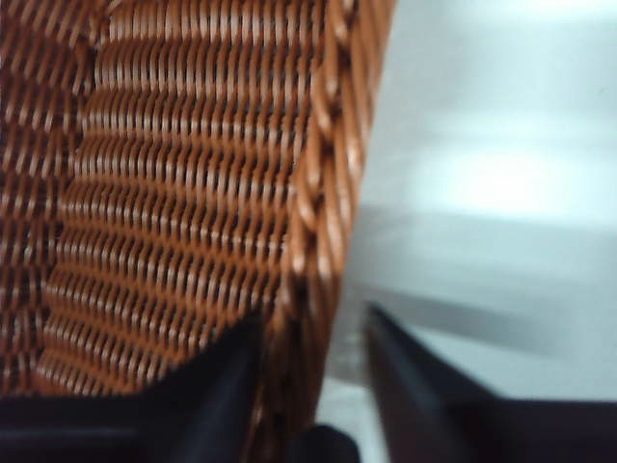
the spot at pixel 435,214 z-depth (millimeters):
159
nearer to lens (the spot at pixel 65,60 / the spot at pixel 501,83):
spot at pixel 501,83
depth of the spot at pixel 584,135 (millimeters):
140
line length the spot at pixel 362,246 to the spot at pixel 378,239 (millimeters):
7
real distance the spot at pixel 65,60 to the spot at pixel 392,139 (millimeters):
168
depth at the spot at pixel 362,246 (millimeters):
170
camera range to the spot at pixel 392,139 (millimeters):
166
